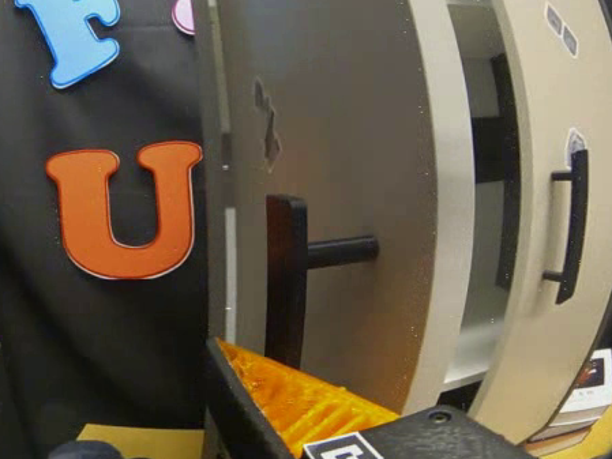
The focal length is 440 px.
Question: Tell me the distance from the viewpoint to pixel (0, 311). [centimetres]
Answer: The depth is 77.7 cm.

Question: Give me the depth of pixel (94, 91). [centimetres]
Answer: It's 77.5 cm away.

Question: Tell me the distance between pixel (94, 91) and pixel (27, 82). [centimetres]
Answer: ~15.5 cm

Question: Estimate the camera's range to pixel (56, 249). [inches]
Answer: Pixel (56, 249) sits about 31.2 in away.

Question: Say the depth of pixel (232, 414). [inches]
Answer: 4.7 in.

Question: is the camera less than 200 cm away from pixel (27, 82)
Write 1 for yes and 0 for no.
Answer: 1

